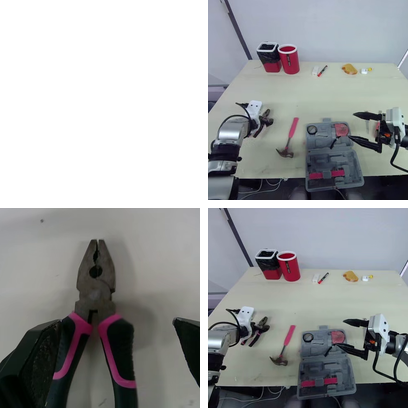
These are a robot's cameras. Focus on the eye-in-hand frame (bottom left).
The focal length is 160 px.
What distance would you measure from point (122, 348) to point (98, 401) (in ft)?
0.127

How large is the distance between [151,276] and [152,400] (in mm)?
82

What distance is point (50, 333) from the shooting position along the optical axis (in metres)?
0.080

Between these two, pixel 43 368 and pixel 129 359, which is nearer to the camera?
pixel 43 368

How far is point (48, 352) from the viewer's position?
7.6cm

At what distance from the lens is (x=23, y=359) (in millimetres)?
59

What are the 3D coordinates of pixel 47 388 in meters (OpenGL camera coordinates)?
(-0.024, -0.037, -0.075)

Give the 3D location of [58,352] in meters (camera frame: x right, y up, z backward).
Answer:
(-0.024, -0.025, -0.094)

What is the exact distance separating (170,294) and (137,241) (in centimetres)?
4.8

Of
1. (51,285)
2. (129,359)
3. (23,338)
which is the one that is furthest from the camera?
(51,285)

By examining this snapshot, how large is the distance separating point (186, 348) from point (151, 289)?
1.86 inches

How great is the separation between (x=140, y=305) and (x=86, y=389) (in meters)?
0.066

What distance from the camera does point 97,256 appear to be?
0.387 feet

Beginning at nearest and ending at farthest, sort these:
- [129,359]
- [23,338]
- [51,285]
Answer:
1. [23,338]
2. [129,359]
3. [51,285]

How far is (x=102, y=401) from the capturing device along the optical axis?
102 millimetres

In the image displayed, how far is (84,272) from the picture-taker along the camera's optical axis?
113mm

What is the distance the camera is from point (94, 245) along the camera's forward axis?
11.8 cm

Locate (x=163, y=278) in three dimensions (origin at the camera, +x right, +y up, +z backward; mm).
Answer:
(46, 21, -117)

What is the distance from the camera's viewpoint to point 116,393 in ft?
0.308

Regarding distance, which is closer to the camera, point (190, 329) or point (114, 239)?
point (190, 329)

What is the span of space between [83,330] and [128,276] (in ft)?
0.171

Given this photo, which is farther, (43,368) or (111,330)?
(111,330)

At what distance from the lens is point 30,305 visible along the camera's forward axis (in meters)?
0.120
